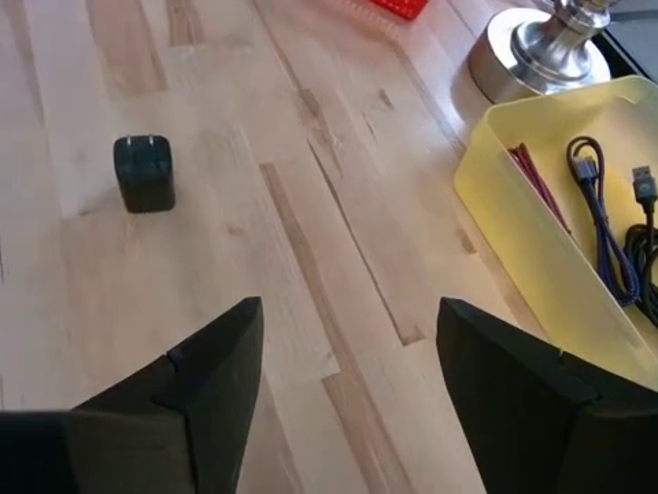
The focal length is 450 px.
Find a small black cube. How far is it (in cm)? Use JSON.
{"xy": [144, 173], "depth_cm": 25.5}
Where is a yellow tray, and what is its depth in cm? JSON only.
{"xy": [539, 247], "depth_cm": 28.7}
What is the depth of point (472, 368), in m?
0.087
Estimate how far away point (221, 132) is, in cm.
32.9
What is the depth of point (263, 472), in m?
0.230
